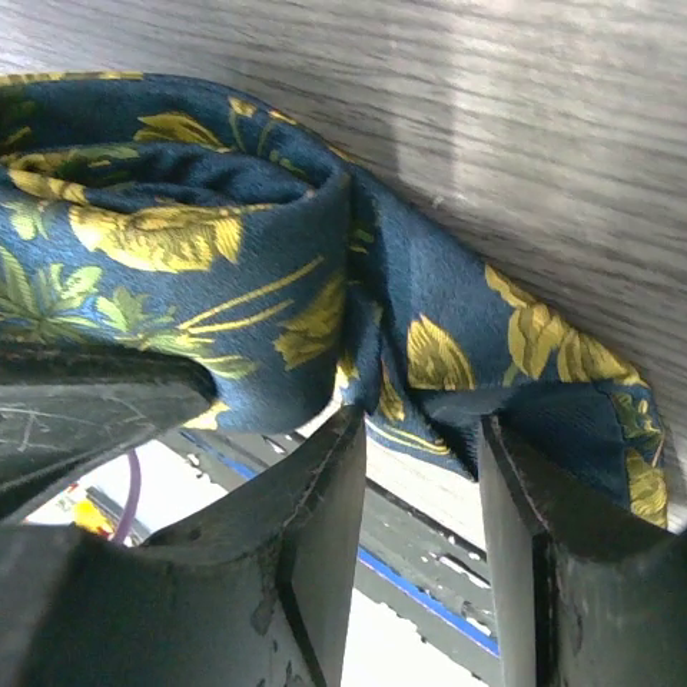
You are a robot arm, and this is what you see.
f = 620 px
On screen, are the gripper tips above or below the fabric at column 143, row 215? Below.
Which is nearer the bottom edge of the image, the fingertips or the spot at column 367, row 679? The spot at column 367, row 679.
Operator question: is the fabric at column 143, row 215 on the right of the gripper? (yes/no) No.
